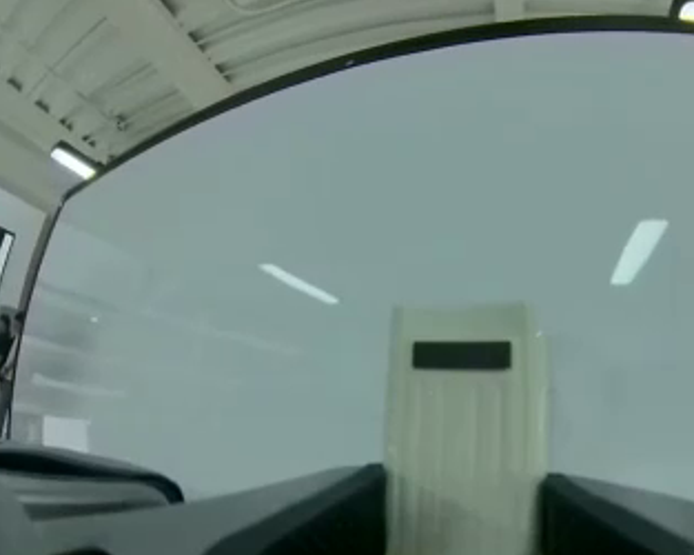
If you stretched a string from pixel (542, 434) straight to pixel (322, 18), how long would it be? Give it in cm. -> 179.2
Tell me the distance from the viewpoint to pixel (462, 485). Give it in cm. -> 8.9
Could you estimate how far the eraser is from the camera? Give it in cm. (Use "absent" if it's out of view.) -> 9.2
